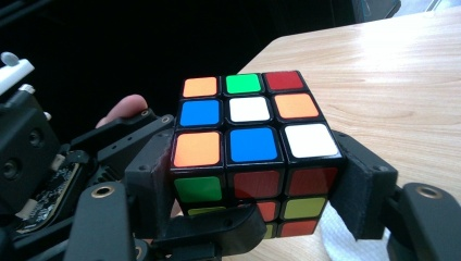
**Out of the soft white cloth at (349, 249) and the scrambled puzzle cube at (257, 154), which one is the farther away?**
The soft white cloth

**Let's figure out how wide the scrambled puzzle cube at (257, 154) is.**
~2.1 in

